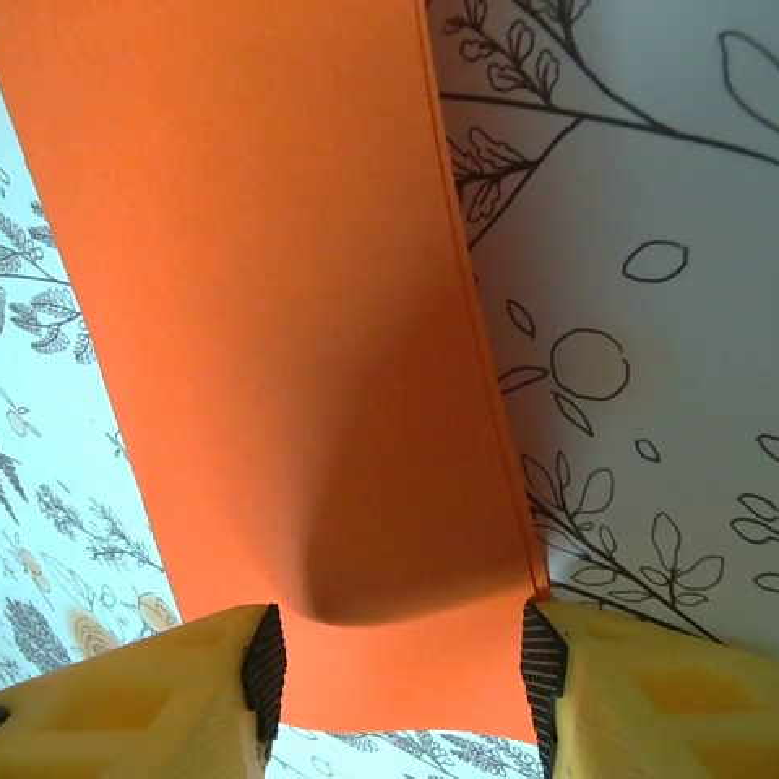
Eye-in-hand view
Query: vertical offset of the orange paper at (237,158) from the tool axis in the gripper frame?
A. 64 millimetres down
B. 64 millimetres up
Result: B. 64 millimetres up
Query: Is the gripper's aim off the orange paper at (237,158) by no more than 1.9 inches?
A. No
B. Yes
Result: A. No
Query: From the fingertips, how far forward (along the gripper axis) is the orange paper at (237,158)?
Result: 21 millimetres
